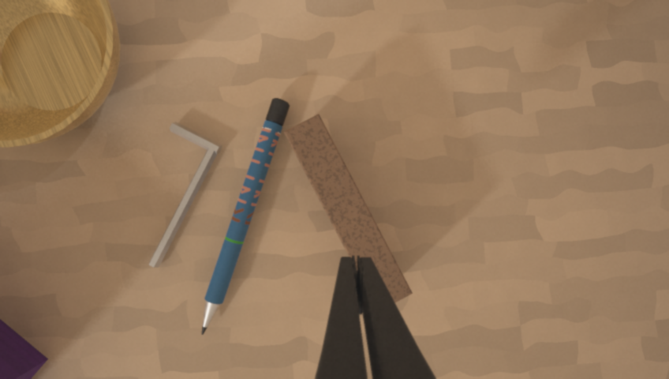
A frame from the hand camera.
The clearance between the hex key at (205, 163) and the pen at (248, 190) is 2cm.
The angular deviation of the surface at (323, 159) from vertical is 90°.
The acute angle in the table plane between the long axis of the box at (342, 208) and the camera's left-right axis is 62°.
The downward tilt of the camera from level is 88°.
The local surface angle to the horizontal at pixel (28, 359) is 90°.
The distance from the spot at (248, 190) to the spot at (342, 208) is 6cm.
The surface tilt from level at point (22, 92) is 0°.
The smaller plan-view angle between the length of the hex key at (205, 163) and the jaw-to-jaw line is 63°.
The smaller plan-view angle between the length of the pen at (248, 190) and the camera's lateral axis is 71°.
